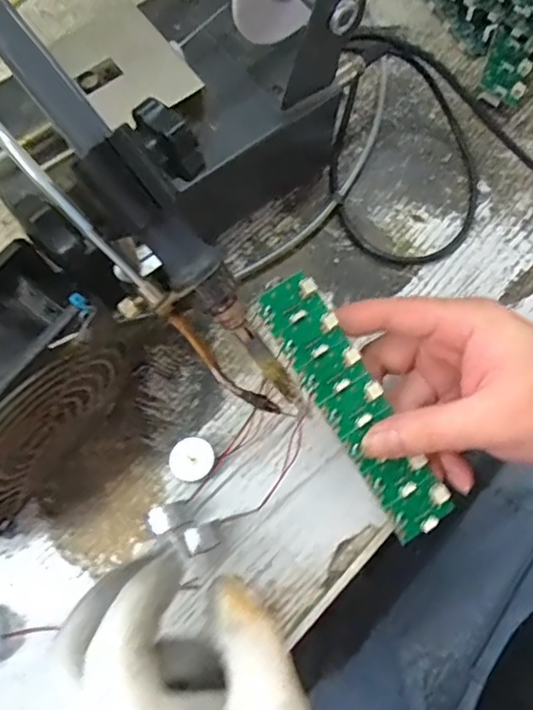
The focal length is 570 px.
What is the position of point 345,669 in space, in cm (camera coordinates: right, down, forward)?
(5.5, 21.8, 39.3)

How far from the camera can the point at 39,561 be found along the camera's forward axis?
30.1 centimetres

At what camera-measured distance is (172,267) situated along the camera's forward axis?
0.691ft

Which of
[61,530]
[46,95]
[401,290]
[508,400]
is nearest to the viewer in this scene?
[46,95]

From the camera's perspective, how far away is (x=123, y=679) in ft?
0.628

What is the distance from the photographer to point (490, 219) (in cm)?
36.1

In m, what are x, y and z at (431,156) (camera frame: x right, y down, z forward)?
(0.108, -0.130, 0.372)

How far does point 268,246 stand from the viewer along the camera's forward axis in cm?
35.5

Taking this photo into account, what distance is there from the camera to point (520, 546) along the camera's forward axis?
41.0cm

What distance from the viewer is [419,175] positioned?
1.212ft

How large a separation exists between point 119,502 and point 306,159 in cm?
23.7

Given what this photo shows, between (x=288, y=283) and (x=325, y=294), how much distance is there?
0.254 feet

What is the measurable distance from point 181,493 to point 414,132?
0.274 metres

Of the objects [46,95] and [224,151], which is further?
[224,151]

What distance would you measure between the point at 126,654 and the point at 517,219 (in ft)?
1.067

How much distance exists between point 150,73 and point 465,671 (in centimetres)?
39.8

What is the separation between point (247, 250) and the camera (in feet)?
1.161

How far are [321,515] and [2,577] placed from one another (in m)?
0.177

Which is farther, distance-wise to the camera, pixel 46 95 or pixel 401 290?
pixel 401 290

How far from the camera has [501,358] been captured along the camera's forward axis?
25.3 cm

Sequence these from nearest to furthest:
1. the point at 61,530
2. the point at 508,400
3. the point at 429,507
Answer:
the point at 508,400, the point at 429,507, the point at 61,530

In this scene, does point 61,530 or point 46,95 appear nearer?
point 46,95

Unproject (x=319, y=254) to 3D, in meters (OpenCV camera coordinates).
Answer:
(0.033, -0.063, 0.355)
